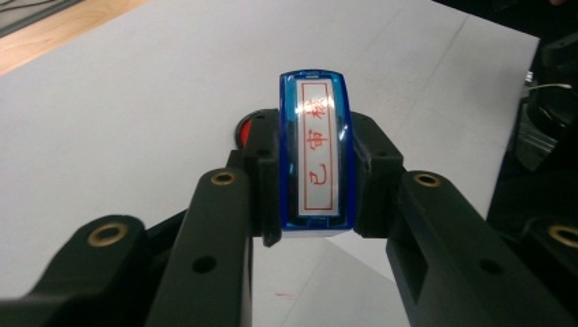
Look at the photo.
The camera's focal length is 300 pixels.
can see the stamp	Y.
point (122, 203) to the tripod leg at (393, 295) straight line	Not in the image.
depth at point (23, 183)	25.5 cm.
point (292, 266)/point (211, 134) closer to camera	Point (292, 266).
